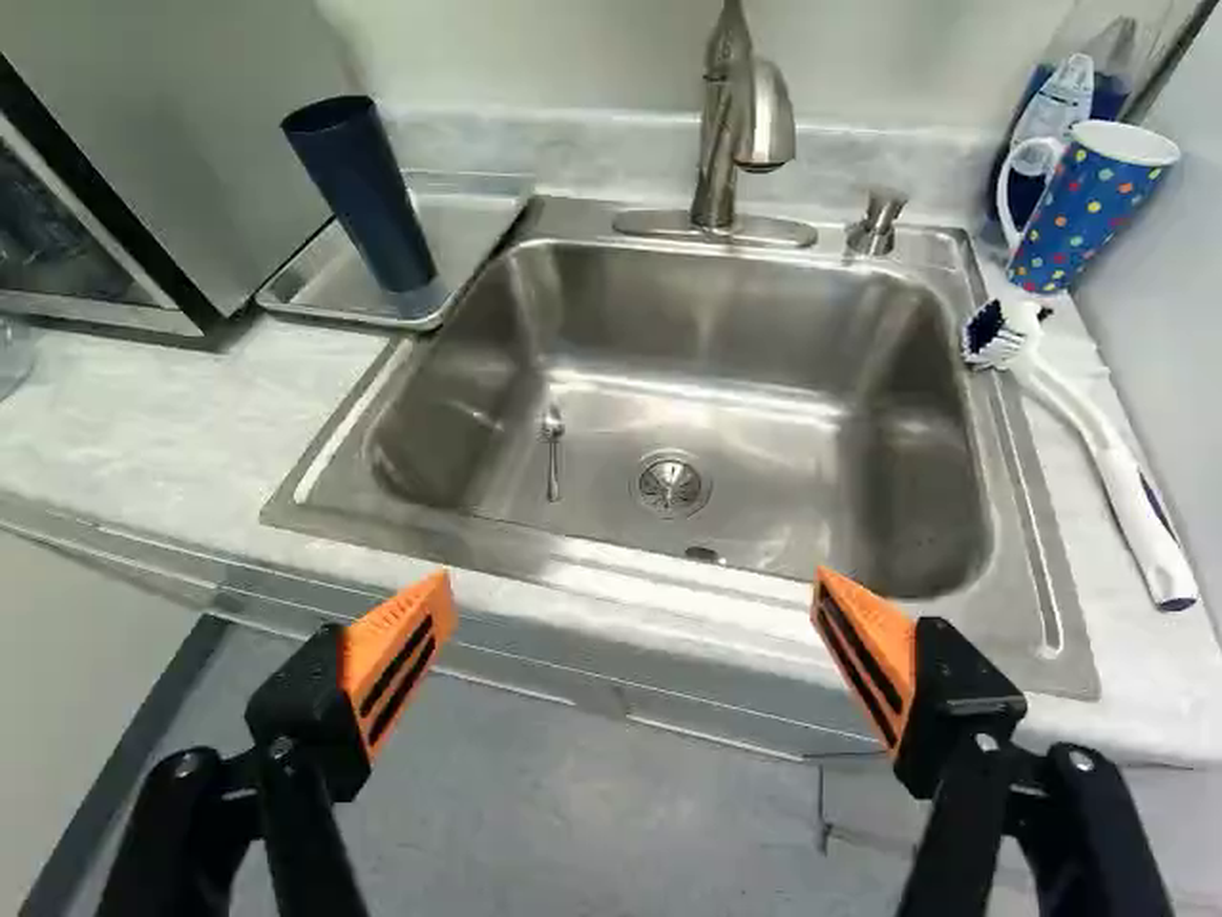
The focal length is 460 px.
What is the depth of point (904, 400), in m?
0.52
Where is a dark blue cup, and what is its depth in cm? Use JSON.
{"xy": [337, 134], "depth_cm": 40.0}
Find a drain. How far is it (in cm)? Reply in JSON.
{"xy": [673, 488], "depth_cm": 63.8}
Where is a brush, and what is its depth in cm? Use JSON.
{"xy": [1003, 335], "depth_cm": 39.6}
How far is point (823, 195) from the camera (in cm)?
59.2
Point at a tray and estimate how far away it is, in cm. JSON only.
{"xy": [468, 211], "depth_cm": 63.9}
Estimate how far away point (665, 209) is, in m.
0.63
